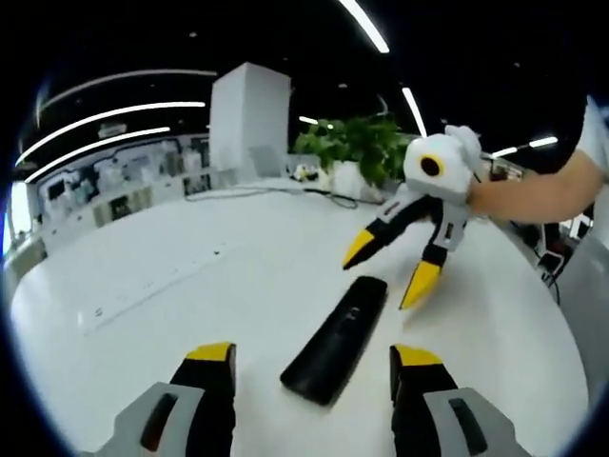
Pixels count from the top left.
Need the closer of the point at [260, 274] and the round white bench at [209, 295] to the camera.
The nearer one is the round white bench at [209, 295].
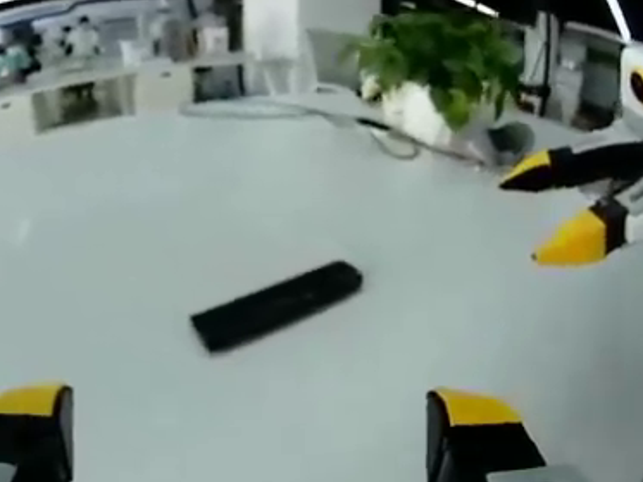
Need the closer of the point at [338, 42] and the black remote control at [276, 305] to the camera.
The nearer one is the black remote control at [276, 305].
